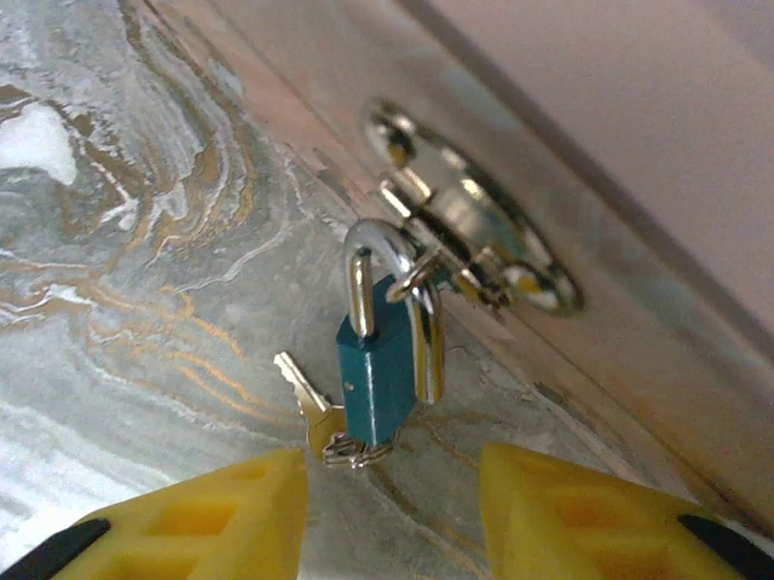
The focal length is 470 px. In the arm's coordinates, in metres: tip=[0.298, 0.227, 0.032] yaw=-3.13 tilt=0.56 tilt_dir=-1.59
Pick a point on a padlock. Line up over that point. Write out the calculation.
Padlock: at (391, 343)
Where the gripper would land: (392, 450)
Offset right in the picture ≈ -0.001 m
Offset up in the picture ≈ 0.025 m
Picture right, in the arm's axes = (cos(yaw), sin(yaw)) = (cos(-3.13), sin(-3.13)) = (-1.000, -0.012)
Picture up, in the arm's axes = (-sin(yaw), cos(yaw)) = (0.012, -1.000)
Move = offset right * picture right + offset up * picture up = -0.001 * (-1.000, -0.012) + 0.025 * (0.012, -1.000) = (0.001, -0.025) m
New position = tip + move = (0.298, 0.227) + (0.001, -0.025) = (0.299, 0.202) m
Length of the move = sqrt(0.001^2 + (-0.025)^2) = 0.025 m
Lined up to begin with (within 0.02 m)? 0.025 >= 0.02, so no
